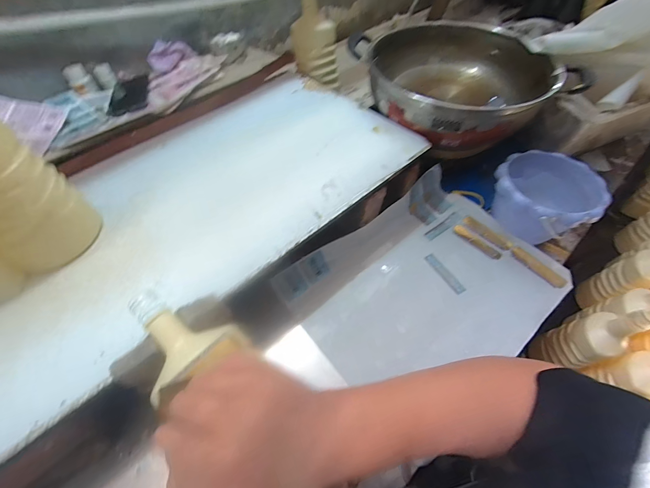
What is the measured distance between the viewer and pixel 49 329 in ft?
1.136

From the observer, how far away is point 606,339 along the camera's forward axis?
0.508 metres

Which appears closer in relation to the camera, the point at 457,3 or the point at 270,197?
the point at 270,197

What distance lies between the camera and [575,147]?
1.992ft

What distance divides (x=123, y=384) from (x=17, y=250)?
231 mm

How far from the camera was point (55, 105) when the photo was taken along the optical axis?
23.11 inches

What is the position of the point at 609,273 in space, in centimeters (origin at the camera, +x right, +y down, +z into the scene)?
(63.1, 6.4, 66.9)

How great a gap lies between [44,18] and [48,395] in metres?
0.637

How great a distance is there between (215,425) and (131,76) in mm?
793

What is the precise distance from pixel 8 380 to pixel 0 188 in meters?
0.201

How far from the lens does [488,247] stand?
21.15 inches

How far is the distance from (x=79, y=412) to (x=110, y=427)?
0.074m

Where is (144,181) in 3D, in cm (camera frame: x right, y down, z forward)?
(-29.0, -10.0, 48.3)

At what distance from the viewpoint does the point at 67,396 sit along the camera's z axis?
0.312 m

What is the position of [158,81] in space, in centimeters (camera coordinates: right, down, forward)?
(-36.2, -35.1, 65.3)

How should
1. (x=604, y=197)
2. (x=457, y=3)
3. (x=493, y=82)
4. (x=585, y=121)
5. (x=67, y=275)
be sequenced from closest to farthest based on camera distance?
1. (x=67, y=275)
2. (x=604, y=197)
3. (x=585, y=121)
4. (x=493, y=82)
5. (x=457, y=3)

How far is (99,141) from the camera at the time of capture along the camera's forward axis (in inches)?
21.32

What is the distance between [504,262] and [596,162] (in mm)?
389

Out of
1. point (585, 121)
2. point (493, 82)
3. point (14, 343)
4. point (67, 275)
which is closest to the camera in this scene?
point (14, 343)

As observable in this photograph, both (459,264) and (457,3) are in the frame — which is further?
(457,3)

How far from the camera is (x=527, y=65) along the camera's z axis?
53.7cm

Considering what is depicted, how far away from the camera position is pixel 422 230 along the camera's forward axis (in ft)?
1.838
